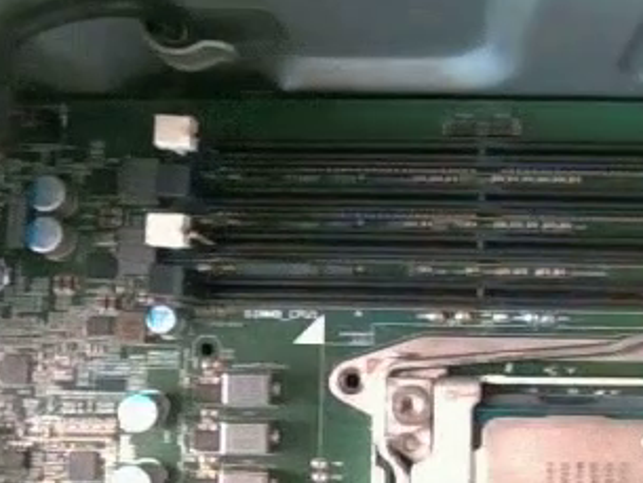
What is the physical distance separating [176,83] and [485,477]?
109 millimetres

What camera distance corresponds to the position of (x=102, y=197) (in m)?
0.20

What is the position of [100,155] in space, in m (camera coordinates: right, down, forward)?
(-0.050, -0.019, 0.197)

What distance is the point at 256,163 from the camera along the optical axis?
0.19m

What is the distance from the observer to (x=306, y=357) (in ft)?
0.60

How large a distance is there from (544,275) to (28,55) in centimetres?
11.8

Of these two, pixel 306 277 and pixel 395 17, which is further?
pixel 306 277

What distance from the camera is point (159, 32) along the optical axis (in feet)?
0.56

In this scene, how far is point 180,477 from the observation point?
0.18 m

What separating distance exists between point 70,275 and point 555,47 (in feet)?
0.38

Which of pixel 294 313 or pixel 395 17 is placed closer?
pixel 395 17

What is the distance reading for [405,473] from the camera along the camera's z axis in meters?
0.17

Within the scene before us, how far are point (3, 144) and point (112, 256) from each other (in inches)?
1.26

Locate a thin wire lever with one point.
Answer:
(547,349)

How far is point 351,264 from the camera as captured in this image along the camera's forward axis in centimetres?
18.3

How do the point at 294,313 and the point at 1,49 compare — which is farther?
the point at 294,313

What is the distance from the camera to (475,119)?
186mm

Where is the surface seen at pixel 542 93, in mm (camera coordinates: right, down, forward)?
(49, -33, 185)
